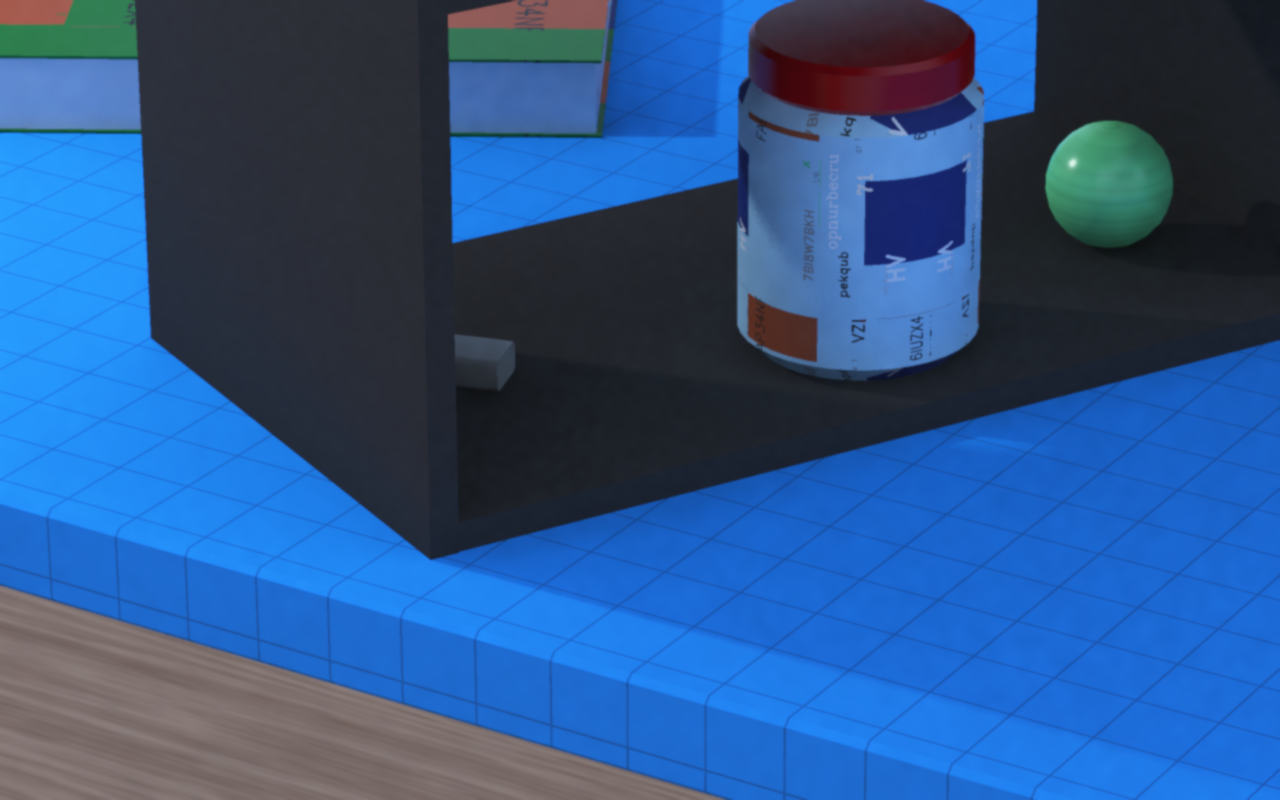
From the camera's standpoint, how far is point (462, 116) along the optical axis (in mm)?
1747

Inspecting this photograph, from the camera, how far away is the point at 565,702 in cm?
140.5

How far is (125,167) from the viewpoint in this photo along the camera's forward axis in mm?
1725

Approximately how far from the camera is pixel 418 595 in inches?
56.46

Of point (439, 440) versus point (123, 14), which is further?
point (123, 14)

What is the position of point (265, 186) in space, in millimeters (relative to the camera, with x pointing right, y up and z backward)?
(-108, 62, -1497)

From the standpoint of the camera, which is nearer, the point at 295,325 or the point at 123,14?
the point at 295,325

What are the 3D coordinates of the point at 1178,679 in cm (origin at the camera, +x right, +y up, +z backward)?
(14.4, -7.5, -138.6)

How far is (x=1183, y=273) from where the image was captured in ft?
5.300

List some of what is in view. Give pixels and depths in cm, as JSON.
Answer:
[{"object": "jar", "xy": [859, 187], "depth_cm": 151.0}]

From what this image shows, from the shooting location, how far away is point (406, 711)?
331.2 cm

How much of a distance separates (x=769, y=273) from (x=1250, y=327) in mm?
156

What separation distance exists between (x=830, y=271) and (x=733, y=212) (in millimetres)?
144

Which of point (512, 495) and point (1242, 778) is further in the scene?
point (512, 495)

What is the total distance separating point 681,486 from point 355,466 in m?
0.094

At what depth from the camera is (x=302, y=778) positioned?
10.602ft

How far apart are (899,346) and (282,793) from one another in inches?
67.98

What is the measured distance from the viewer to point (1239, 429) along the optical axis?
60.30 inches
